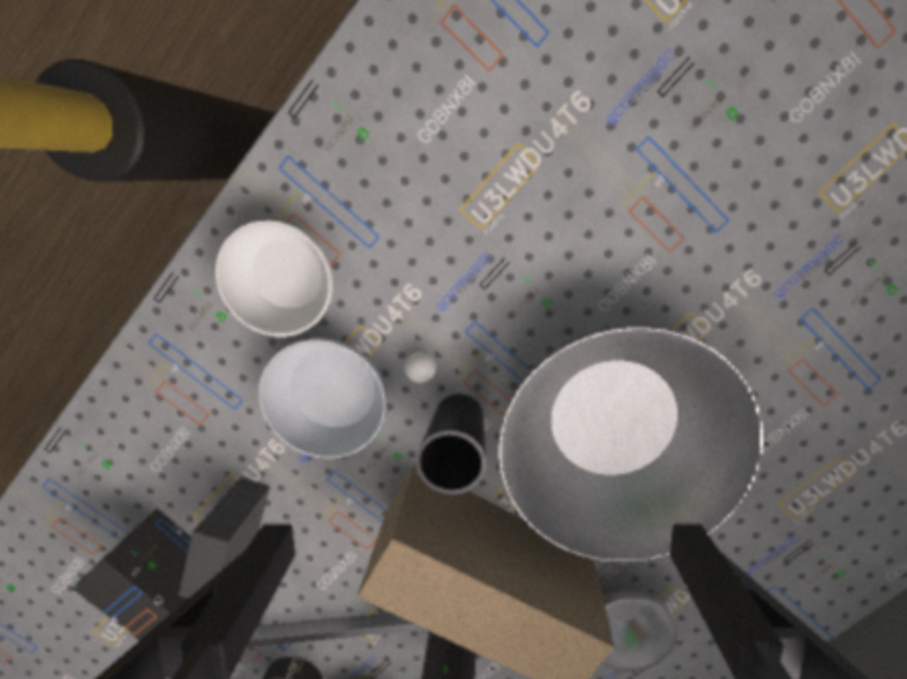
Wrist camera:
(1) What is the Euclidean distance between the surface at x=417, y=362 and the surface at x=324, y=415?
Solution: Roughly 11.5 centimetres.
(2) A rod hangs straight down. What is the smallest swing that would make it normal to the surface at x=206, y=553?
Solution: Roughly 0°.
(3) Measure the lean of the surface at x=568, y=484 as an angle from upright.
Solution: Roughly 53°.
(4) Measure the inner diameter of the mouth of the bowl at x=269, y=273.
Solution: Roughly 9.0 centimetres.
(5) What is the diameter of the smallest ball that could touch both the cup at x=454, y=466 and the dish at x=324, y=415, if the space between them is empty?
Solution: Roughly 4.0 centimetres.
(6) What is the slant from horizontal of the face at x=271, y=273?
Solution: Roughly 0°.
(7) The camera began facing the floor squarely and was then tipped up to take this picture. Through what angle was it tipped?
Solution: Roughly 17°.
